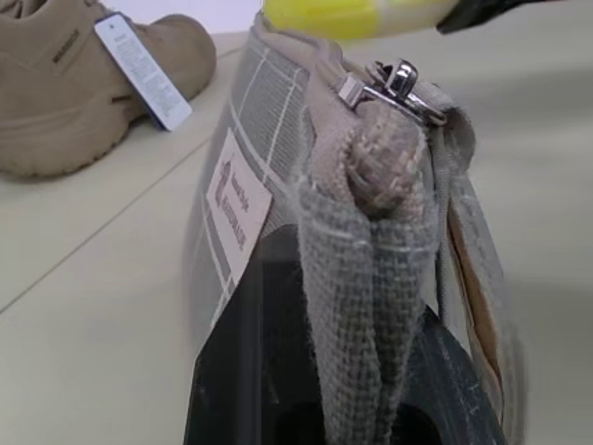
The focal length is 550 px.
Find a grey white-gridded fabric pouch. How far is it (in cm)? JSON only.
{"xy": [361, 152], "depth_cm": 6.3}
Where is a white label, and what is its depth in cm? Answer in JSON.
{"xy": [148, 79], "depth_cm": 45.8}
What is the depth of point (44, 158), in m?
0.405
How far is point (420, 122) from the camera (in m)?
0.068
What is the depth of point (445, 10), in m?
0.227
